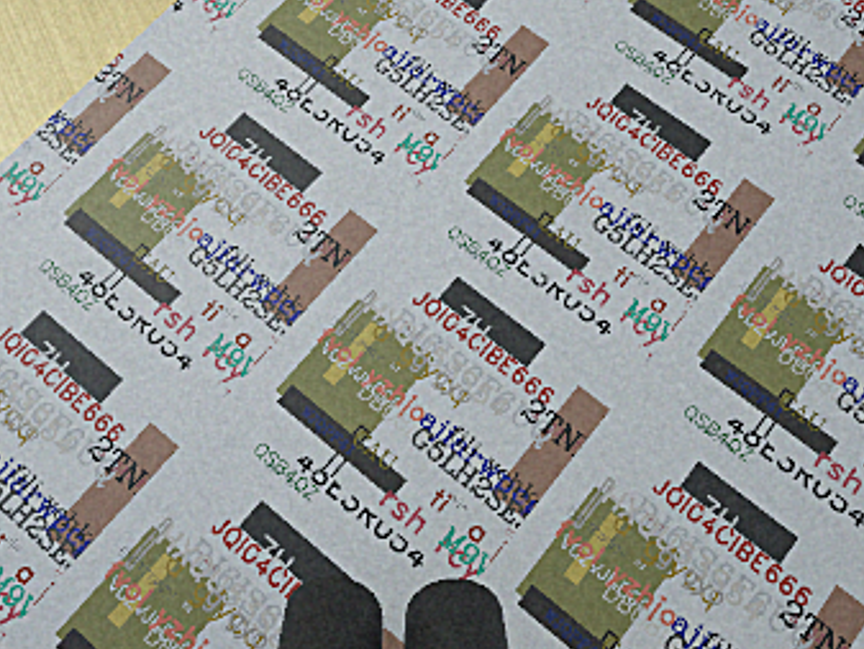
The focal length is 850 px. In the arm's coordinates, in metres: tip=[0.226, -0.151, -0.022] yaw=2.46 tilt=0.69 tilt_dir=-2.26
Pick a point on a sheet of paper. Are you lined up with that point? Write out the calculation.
Sheet of paper: at (493, 350)
Going straight down, the gripper lands at: (393, 630)
Gap right in the image ≈ 0.017 m
Gap up in the image ≈ 0.046 m
Image right, in the arm's axes = (cos(yaw), sin(yaw)) = (cos(2.46), sin(2.46)) = (-0.777, 0.630)
Image up, in the arm's axes = (-sin(yaw), cos(yaw)) = (-0.630, -0.777)
Move = gap right · image right + gap up · image up = 0.017 · (-0.777, 0.630) + 0.046 · (-0.630, -0.777) = (-0.042, -0.025) m
Target = tip + move = (0.226, -0.151) + (-0.042, -0.025) = (0.184, -0.176) m
Length of the move = √((-0.042)² + (-0.025)²) = 0.049 m
Lined up (within 0.02 m)? 0.049 ≥ 0.02, so no
